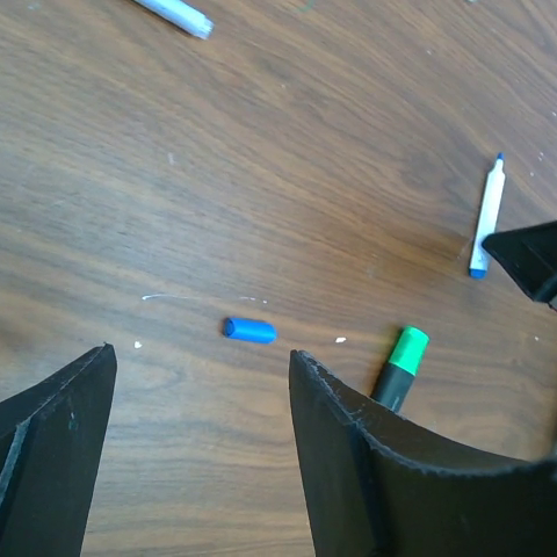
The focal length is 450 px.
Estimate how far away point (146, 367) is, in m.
0.25
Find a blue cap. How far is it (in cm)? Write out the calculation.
Pixel: (237, 330)
Edges: (224, 327), (277, 334)
Size in the image = √((277 - 224)² + (334 - 327)²) = 53 px
Physical size ≈ 3.4 cm
Distance = focal length · physical size / size in the image = 450 · 3.4 / 53 = 28.9 cm
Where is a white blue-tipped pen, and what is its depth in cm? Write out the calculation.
Pixel: (494, 179)
Edges: (476, 278), (501, 153)
Size in the image = √((501 - 476)² + (278 - 153)²) = 127 px
Physical size ≈ 11.5 cm
Distance = focal length · physical size / size in the image = 450 · 11.5 / 127 = 40.7 cm
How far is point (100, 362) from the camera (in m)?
0.13
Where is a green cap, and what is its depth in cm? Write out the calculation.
Pixel: (410, 348)
Edges: (401, 368), (419, 330)
Size in the image = √((419 - 401)² + (368 - 330)²) = 42 px
Physical size ≈ 3.2 cm
Distance = focal length · physical size / size in the image = 450 · 3.2 / 42 = 34.3 cm
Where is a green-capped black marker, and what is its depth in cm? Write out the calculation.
Pixel: (397, 376)
Edges: (388, 361), (414, 374)
Size in the image = √((414 - 388)² + (374 - 361)²) = 29 px
Physical size ≈ 2.2 cm
Distance = focal length · physical size / size in the image = 450 · 2.2 / 29 = 34.1 cm
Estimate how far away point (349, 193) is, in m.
0.32
